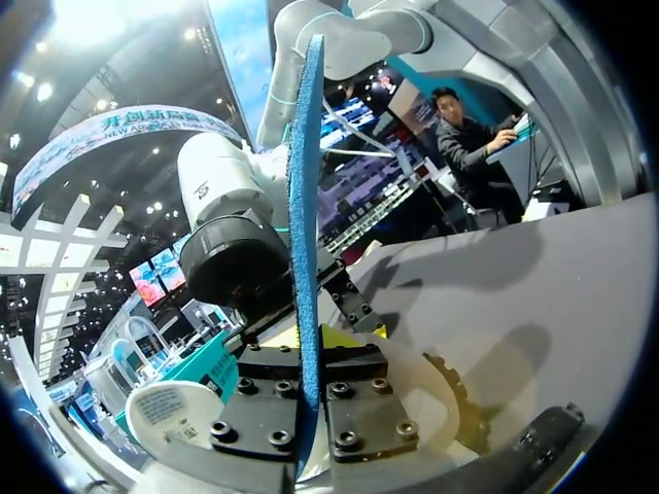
farther-by the spot at (393, 121) vs the spot at (256, 373): 4125 millimetres
larger camera distance the spot at (248, 176) or the insole near (305, 206): the spot at (248, 176)
extra camera distance the spot at (154, 279) compared to the spot at (218, 81): 1609 millimetres
the spot at (237, 266) camera depth: 133 millimetres
camera depth of the spot at (221, 235): 125 millimetres
distance from the spot at (248, 176) to the spot at (218, 81): 5048 millimetres
